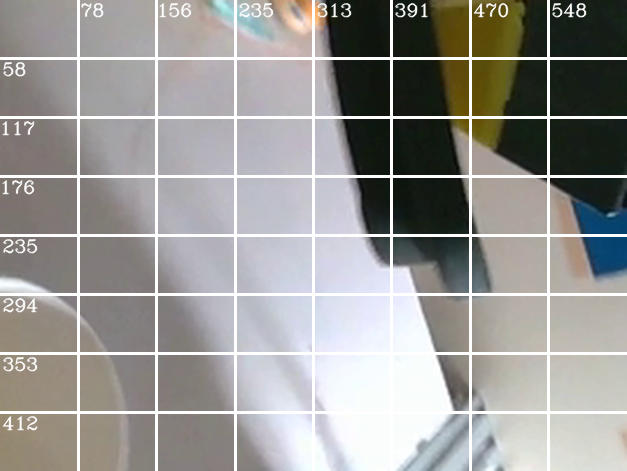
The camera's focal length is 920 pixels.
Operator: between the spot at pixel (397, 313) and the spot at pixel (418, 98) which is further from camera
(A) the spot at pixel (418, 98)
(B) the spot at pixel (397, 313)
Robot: B
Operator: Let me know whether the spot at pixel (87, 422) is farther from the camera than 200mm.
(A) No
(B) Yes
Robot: B
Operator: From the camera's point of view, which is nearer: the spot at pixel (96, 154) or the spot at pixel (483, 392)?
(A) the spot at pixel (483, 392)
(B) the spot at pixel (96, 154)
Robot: B
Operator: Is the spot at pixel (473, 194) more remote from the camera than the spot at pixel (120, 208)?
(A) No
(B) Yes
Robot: B
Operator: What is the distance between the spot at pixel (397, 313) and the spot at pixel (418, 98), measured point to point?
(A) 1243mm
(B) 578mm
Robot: B
